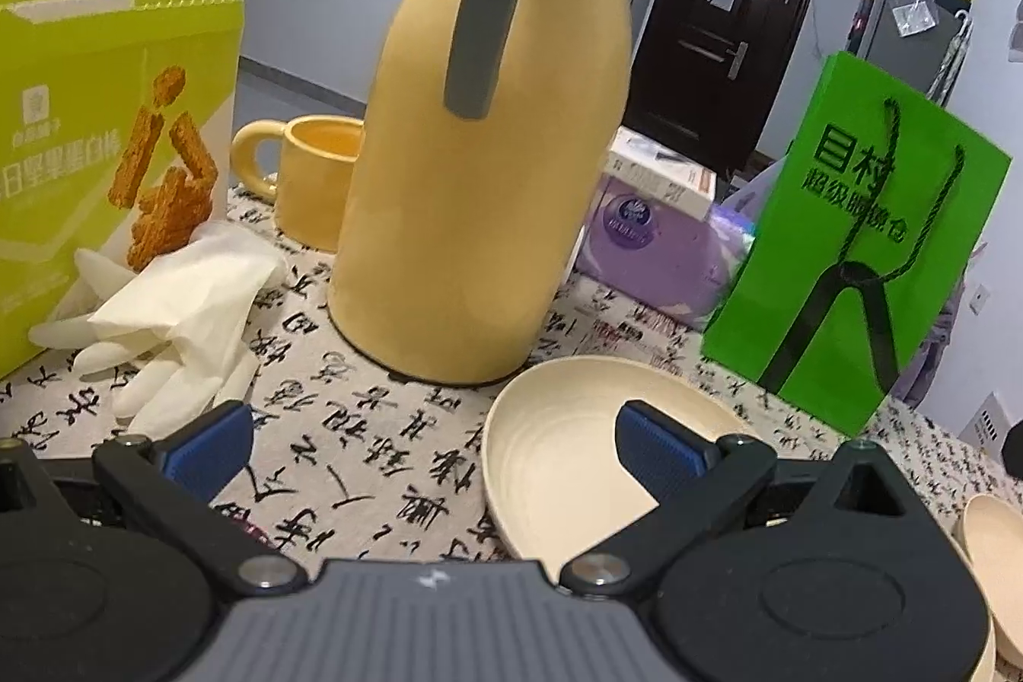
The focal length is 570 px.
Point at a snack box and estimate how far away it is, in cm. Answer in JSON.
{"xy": [73, 155], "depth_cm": 24.2}
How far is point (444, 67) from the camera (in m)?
0.253
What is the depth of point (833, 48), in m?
3.479
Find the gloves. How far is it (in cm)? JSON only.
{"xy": [172, 323], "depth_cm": 27.0}
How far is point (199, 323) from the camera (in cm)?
27.5
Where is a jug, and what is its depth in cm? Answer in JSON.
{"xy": [484, 186], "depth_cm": 27.4}
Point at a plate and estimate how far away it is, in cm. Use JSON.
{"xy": [560, 467], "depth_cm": 30.0}
